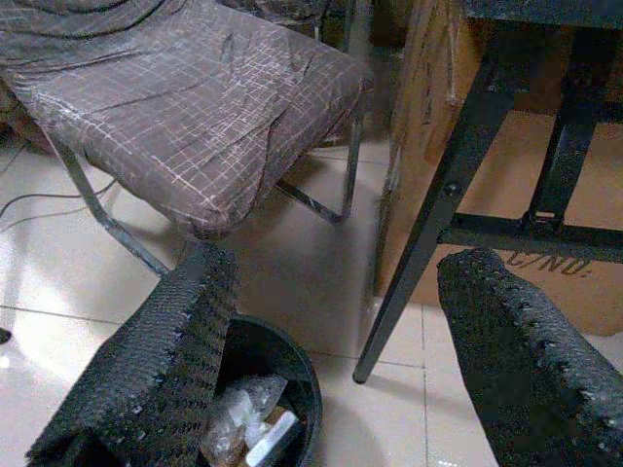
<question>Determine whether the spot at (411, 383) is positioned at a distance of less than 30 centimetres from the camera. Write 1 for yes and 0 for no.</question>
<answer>0</answer>
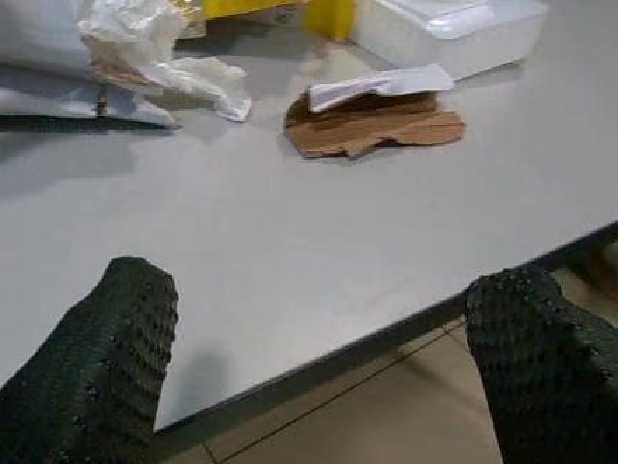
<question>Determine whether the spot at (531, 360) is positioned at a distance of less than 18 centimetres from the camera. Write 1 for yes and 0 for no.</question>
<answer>1</answer>
